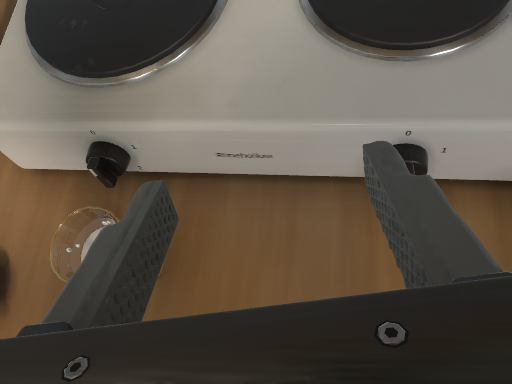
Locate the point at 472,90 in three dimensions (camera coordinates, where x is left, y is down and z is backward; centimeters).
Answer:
(-13.8, -6.5, -24.6)

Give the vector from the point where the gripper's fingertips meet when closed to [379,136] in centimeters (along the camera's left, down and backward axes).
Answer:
(-7.9, -3.4, -10.6)

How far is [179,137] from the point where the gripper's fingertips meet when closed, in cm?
15.5

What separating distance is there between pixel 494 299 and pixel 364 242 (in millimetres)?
248

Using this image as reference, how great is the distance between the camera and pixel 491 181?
0.976ft

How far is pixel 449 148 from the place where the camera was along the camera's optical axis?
26.0 centimetres

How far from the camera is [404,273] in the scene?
106mm

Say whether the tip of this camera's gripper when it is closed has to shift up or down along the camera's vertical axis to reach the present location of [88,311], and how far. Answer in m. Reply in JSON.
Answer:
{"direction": "down", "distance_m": 0.033}

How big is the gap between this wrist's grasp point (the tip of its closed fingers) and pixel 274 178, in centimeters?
18.0

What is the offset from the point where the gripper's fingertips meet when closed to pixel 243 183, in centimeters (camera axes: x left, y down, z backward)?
(1.4, -0.4, -18.3)

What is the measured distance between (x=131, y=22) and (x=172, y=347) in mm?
306

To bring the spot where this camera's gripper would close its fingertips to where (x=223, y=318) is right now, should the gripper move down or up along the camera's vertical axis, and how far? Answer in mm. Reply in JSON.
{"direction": "down", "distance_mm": 25}

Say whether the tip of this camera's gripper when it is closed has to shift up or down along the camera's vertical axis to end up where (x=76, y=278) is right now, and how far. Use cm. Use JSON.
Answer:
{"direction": "down", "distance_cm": 2.7}

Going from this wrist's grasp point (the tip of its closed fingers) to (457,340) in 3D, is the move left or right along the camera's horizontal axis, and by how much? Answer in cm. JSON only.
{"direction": "right", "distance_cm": 2.4}

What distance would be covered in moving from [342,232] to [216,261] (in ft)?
0.343

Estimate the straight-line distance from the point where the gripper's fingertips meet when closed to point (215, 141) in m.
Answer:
0.144

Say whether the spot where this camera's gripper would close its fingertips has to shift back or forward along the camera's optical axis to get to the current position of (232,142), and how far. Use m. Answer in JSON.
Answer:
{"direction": "forward", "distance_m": 0.134}

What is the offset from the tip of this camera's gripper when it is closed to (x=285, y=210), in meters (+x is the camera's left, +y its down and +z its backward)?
(-0.021, 0.019, -0.167)

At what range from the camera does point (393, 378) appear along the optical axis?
0.166 ft

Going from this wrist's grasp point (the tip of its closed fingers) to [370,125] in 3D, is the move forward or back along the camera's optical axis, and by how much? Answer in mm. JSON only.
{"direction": "forward", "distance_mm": 100}
